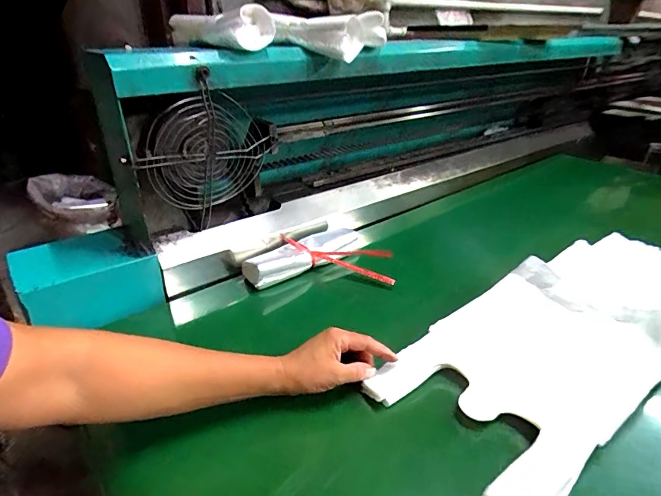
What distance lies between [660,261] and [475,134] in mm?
536

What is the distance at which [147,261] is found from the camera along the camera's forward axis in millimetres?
601

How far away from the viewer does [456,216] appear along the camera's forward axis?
1035 mm

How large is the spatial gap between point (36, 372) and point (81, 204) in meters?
1.688

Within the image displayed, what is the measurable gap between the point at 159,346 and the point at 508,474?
0.339 meters

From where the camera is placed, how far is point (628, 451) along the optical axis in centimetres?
41.0

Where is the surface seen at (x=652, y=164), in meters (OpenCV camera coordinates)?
(0.975, -0.253, 1.272)

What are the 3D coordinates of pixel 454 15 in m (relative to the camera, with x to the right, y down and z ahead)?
(0.604, -1.134, 2.043)

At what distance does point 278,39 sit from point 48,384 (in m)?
0.524

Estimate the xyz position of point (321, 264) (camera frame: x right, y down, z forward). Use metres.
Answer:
(-0.016, 0.027, 0.697)

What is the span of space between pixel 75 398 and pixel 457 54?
2.753 feet

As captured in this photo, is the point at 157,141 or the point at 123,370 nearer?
the point at 123,370

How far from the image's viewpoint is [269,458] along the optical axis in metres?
0.418

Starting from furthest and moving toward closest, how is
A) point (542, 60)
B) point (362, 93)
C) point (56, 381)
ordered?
point (542, 60) > point (362, 93) > point (56, 381)

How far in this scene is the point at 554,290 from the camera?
1.838ft

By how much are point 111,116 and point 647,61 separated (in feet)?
5.519

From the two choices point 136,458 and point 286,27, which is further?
point 286,27

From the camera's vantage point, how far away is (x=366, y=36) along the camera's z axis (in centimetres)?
63.6

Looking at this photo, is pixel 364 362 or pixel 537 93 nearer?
pixel 364 362

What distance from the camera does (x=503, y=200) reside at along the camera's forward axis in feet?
3.341

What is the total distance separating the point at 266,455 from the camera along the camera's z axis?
42.0 centimetres

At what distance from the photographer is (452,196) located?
38.95 inches

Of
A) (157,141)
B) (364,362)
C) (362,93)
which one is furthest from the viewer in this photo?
(362,93)
